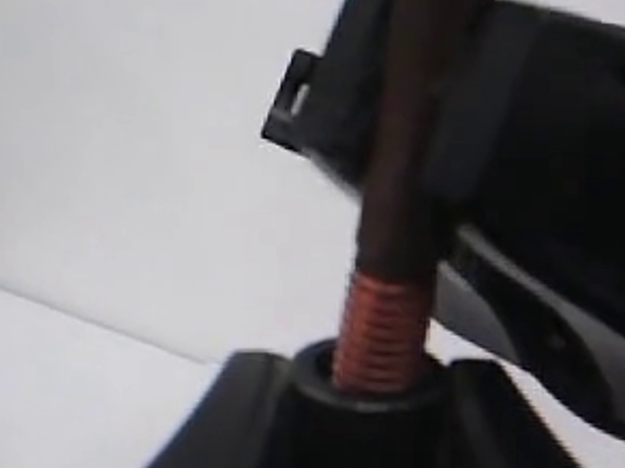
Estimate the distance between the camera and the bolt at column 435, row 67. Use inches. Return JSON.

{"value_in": 4.0}

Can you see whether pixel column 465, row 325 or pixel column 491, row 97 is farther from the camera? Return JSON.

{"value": "pixel column 465, row 325"}

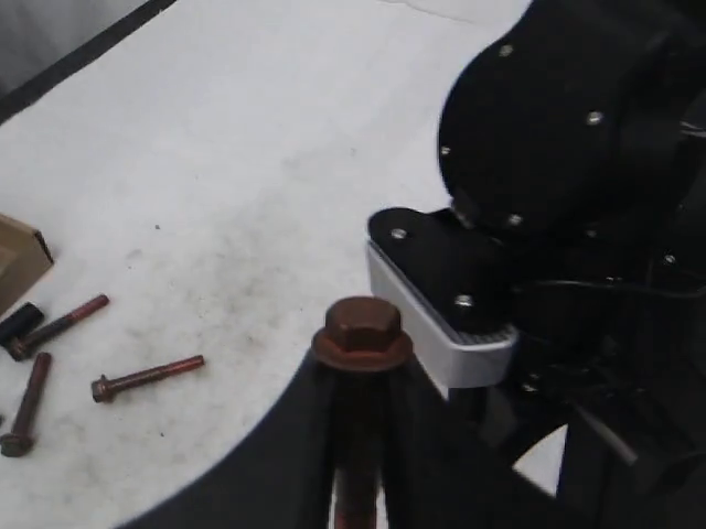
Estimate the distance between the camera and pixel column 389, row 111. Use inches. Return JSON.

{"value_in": 24.0}

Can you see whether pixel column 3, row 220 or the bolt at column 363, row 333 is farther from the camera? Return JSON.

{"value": "pixel column 3, row 220"}

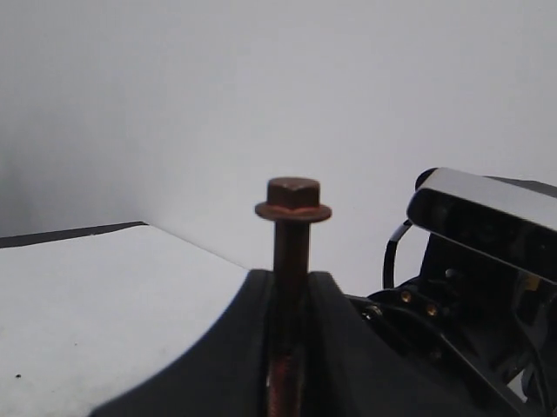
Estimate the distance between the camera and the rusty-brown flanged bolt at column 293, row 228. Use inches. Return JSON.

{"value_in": 4.3}

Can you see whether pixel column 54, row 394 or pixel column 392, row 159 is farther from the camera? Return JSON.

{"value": "pixel column 392, row 159"}

